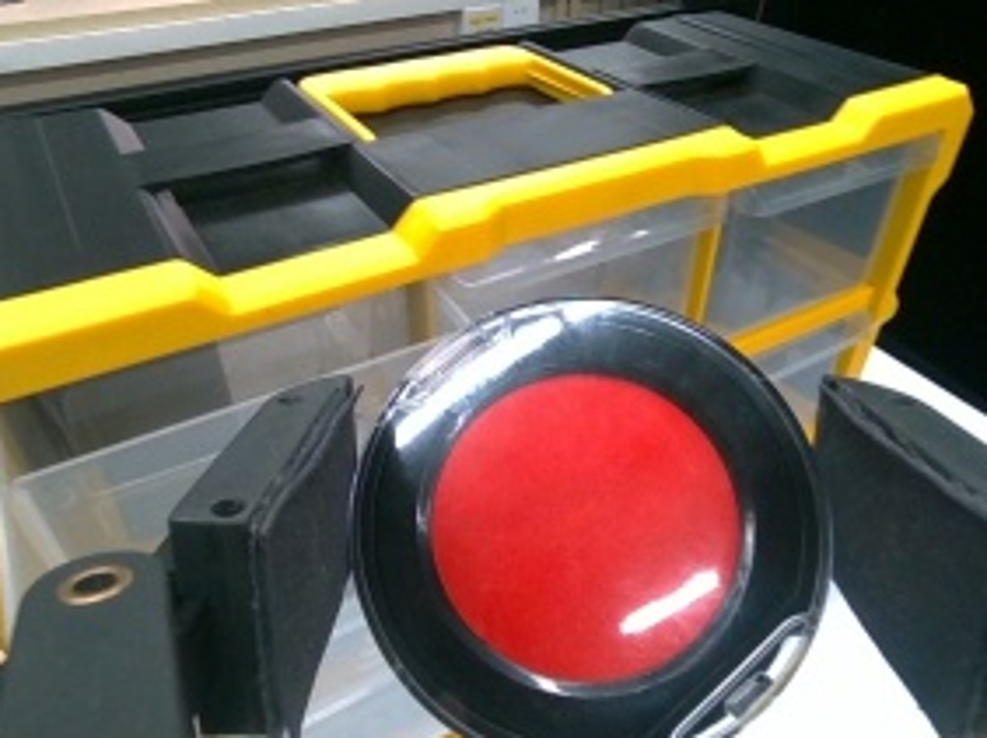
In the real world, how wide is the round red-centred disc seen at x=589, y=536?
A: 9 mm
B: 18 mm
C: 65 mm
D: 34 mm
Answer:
D: 34 mm
